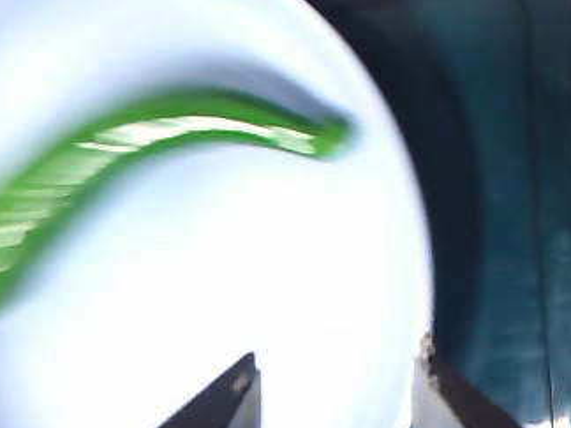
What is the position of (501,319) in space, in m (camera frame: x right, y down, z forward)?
(0.057, 0.028, 0.205)

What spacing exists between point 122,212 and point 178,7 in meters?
0.072

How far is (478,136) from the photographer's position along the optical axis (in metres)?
0.205

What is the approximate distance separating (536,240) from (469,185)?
0.89 inches

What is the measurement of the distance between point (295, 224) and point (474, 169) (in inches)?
2.17

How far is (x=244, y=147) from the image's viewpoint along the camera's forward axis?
0.237m

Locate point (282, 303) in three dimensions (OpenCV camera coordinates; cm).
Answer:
(-0.1, 2.7, 23.7)

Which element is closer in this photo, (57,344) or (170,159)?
(170,159)

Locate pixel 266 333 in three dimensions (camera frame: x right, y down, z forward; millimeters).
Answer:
(-6, 36, 240)

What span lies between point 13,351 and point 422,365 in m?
0.202

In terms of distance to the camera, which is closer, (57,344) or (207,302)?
(207,302)

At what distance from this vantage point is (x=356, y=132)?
0.677 ft

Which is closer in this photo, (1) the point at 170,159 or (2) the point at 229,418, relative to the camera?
(2) the point at 229,418

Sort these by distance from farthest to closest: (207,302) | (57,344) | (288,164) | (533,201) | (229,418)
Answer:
(57,344), (207,302), (288,164), (533,201), (229,418)

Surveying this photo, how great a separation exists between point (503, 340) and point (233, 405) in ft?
0.384

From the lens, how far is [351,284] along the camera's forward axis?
223 millimetres

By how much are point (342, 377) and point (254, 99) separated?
3.27 inches

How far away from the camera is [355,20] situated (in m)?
0.220

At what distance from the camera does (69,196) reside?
24.3cm

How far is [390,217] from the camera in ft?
0.682

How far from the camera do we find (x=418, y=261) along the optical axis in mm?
193

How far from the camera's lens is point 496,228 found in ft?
0.671

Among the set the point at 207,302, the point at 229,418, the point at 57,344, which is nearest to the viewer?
the point at 229,418
